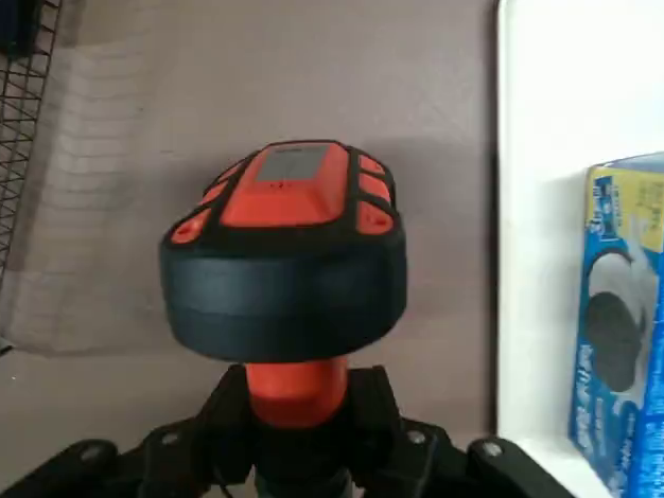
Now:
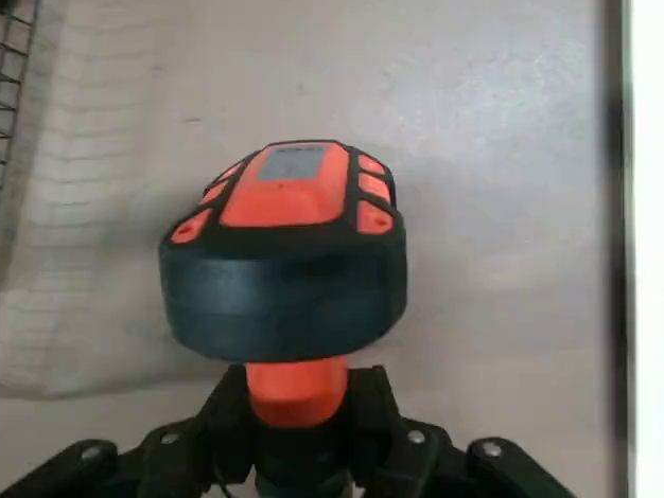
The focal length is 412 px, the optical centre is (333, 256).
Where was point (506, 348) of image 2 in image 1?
[406, 346]
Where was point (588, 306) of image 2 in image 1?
[471, 319]
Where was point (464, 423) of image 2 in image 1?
hidden
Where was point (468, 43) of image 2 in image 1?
[381, 106]
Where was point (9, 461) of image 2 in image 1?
[26, 399]
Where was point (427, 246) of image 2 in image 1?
hidden
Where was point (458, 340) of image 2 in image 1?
hidden
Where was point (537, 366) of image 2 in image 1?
[430, 362]
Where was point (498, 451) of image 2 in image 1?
on the gripper
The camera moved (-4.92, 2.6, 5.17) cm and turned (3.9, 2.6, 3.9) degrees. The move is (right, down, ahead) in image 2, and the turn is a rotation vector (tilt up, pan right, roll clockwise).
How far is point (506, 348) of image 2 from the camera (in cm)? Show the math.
Same point in image 1: (406, 346)
Lens distortion: small
Corrected for the turn = (406, 346) rotated by (-3.9, -2.6, -3.9) degrees = (395, 370)
Disparity in x = 395 - 506 = -111 px
Pixels from centre = 395 - 333 = 62 px
Depth = (focal length * move right - pixels from centre * move ahead) / disparity = (412 * (-4.92) - 62 * 5.17) / (-111) = (-2027.04 - 320.54) / (-111) = -2347.58 / (-111) = 21.1 cm
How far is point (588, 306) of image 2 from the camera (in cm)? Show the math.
Same point in image 1: (471, 319)
Lens distortion: small
Corrected for the turn = (471, 319) rotated by (-3.9, -2.6, -3.9) degrees = (457, 338)
Disparity in x = 457 - 588 = -131 px
Pixels from centre = 457 - 333 = 124 px
Depth = (focal length * move right - pixels from centre * move ahead) / disparity = (412 * (-4.92) - 124 * 5.17) / (-131) = (-2027.04 - 641.08) / (-131) = -2668.12 / (-131) = 20.4 cm
